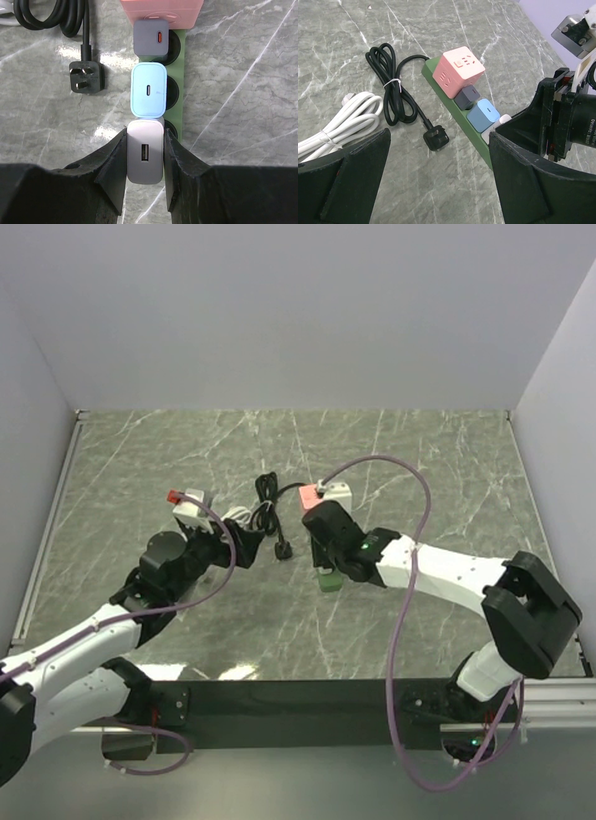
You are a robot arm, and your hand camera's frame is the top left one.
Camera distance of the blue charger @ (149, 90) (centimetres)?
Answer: 14.1
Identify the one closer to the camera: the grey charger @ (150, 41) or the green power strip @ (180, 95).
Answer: grey charger
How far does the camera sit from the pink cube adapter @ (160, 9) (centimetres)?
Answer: 12.9
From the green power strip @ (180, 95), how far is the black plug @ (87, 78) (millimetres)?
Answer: 101
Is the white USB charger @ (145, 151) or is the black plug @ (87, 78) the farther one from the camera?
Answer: black plug
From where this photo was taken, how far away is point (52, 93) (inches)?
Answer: 8.8
